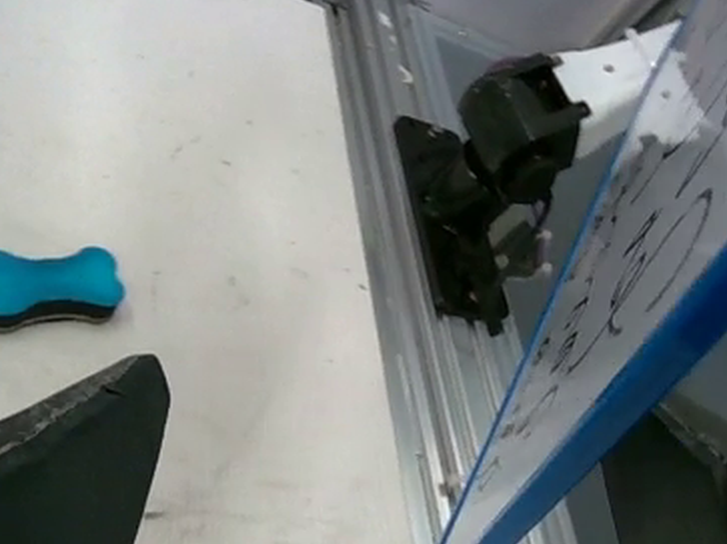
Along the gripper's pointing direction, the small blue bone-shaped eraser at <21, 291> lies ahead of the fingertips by 16.9 centimeters.
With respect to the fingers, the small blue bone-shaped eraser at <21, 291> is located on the left.
